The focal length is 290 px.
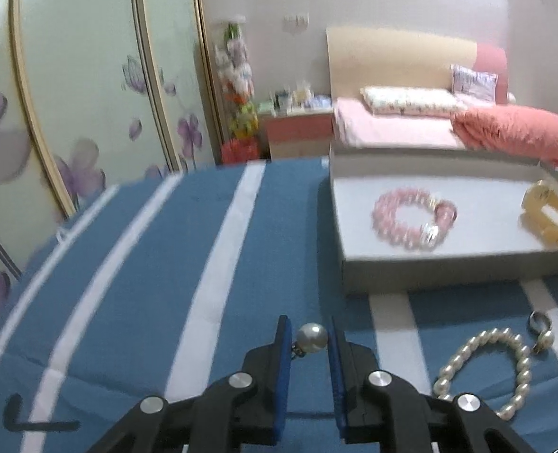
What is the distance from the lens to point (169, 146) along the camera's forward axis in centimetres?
143.2

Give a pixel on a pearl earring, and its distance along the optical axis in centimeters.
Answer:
[311,338], 11.1 centimeters

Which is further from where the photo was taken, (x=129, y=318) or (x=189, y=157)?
(x=189, y=157)

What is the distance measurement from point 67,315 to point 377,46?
86.96 inches

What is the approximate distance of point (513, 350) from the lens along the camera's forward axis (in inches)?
5.11

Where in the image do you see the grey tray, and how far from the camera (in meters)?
(477, 270), 0.169 meters

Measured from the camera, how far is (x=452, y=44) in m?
1.579

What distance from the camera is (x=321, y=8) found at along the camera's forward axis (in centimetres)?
164.6

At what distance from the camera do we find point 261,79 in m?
1.987

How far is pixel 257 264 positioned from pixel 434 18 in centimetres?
237.2

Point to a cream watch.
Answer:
(550, 218)

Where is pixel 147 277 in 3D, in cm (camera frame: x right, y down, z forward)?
(-12.2, 4.4, 24.7)

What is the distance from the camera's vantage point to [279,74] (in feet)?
6.423

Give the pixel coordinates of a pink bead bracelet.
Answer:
[410, 221]

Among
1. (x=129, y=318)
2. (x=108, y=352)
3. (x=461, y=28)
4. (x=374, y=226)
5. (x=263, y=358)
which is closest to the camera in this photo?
(x=263, y=358)

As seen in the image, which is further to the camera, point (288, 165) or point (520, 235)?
point (288, 165)

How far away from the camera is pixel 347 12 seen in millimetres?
1636

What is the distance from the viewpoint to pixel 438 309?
172 mm

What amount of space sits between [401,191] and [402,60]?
6.585 ft

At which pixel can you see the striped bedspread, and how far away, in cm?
[131,305], 22.0 cm

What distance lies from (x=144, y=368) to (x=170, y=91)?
1.601m

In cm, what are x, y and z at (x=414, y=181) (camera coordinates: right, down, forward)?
(16.0, -5.7, 31.9)
